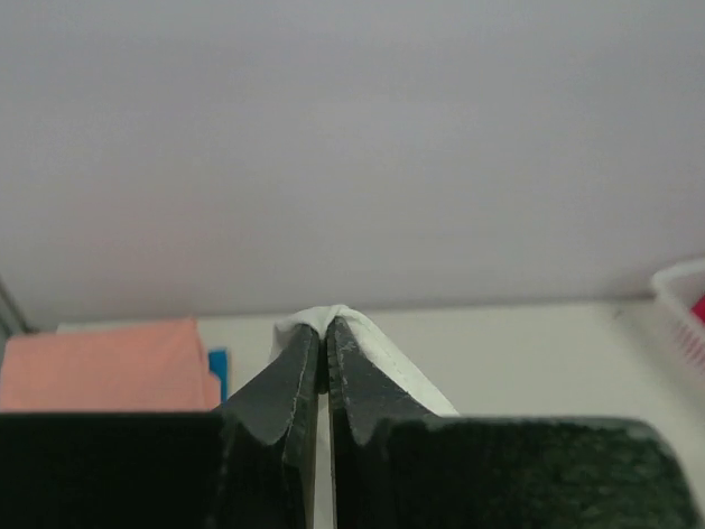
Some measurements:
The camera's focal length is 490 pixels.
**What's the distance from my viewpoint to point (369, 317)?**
74.9 cm

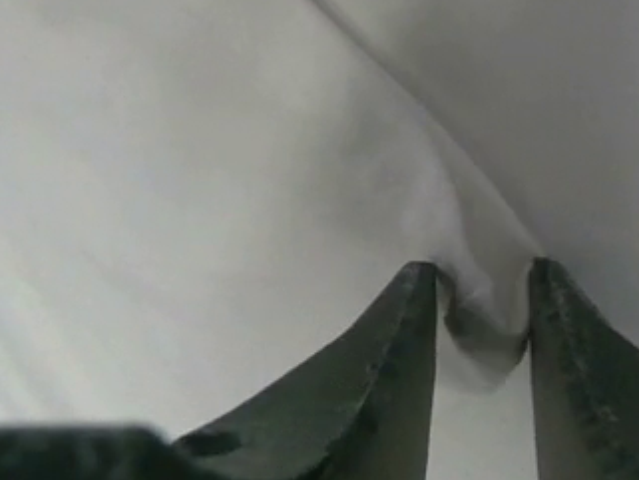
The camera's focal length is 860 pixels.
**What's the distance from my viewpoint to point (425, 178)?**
15.0 cm

